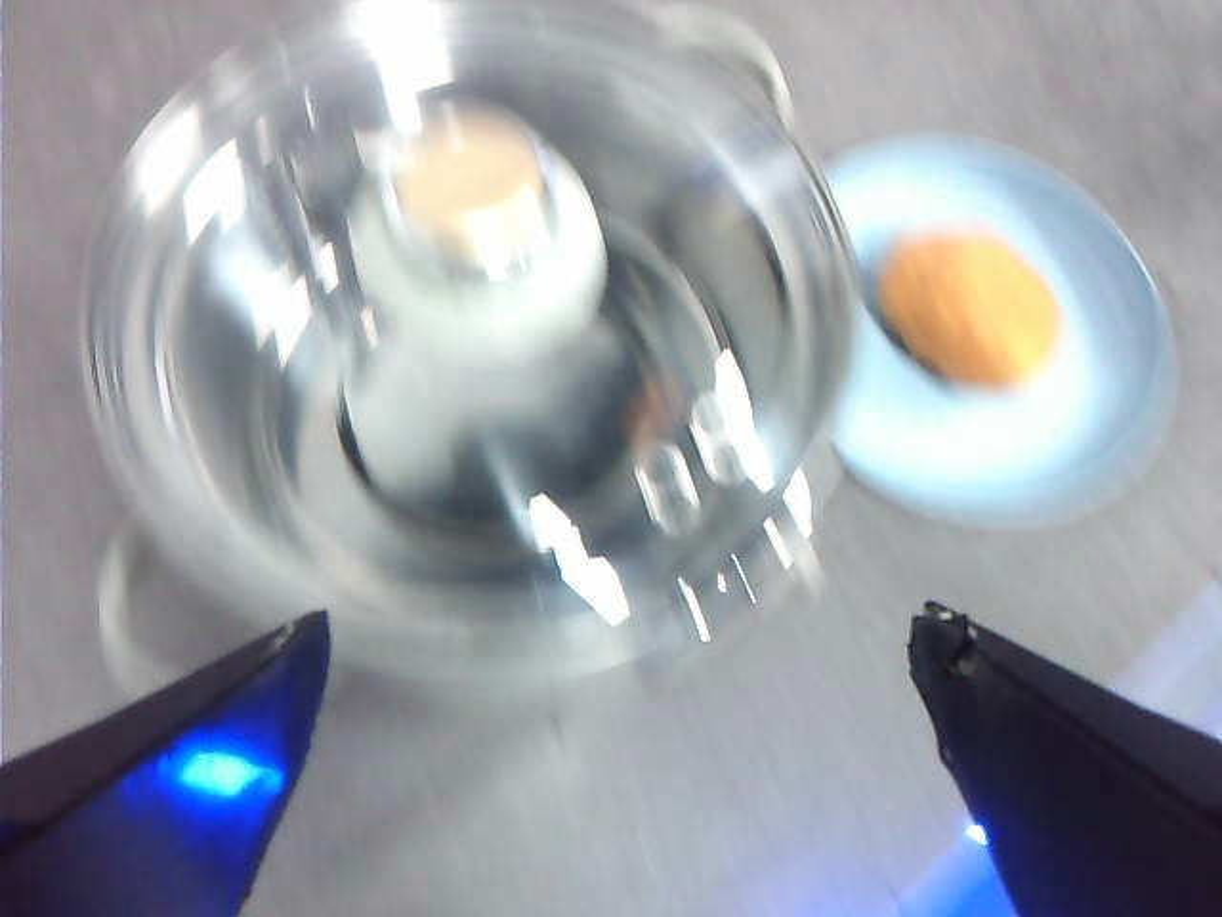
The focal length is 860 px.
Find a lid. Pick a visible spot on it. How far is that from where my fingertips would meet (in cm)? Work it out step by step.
Where the fingertips would meet: pixel (624, 634), depth ≈ 13.3 cm
Lid: pixel (480, 325), depth ≈ 25.5 cm
Forward = object depth − fingertip depth = 25.5 − 13.3 = 12.2 cm
Right of the fingertips ≈ -4.2 cm
Down from the fingertips ≈ -6.6 cm
Total distance = √(forward² + right² + down²) = √(12.2² + (-4.2)² + (-6.6)²) = 14.5 cm
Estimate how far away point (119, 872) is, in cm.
5.2
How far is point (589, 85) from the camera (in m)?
0.33
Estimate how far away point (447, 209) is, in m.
0.23
